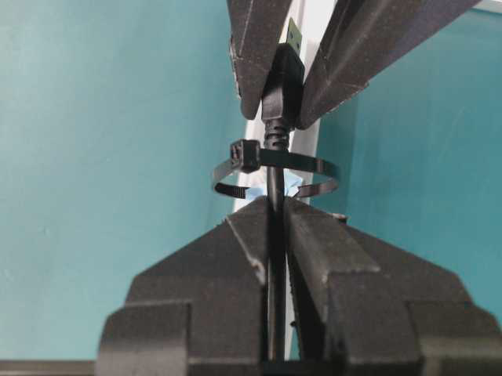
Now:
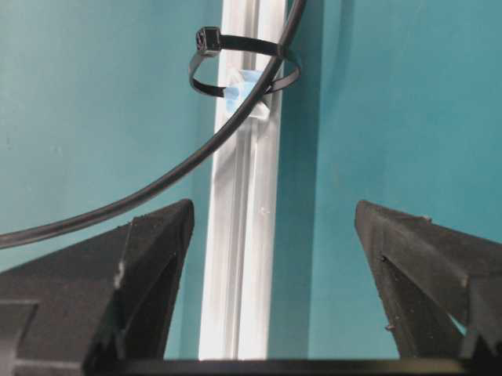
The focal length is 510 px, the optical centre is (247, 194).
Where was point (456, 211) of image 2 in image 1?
hidden
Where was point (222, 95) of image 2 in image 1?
[243, 196]
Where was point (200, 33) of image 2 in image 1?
[236, 146]
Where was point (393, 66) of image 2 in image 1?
[429, 173]
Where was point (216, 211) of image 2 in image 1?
hidden
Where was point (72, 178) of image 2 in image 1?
[59, 266]
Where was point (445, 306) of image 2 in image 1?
on the gripper
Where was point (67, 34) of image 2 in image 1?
[74, 104]
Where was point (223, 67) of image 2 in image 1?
hidden
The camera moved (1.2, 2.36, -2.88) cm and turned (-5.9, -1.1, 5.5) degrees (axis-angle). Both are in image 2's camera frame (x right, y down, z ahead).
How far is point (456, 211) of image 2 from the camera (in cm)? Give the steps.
Same point in image 1: hidden, so can't triangulate
Estimated depth: about 25.5 cm
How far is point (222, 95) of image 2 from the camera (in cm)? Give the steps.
Same point in image 1: (243, 196)
Lens distortion: small
Corrected for the turn = (243, 196) rotated by (5.9, 1.1, -5.5) degrees = (250, 143)
Parallax in y = 143 - 95 = 48 px
Pixels from centre = 143 - 194 = -51 px
Depth = (focal length * move down - pixels from centre * move ahead) / parallax = (510 * 2.36 - (-51) * (-2.88)) / 48 = (1203.6 - 146.88) / 48 = 1056.72 / 48 = 22.0 cm
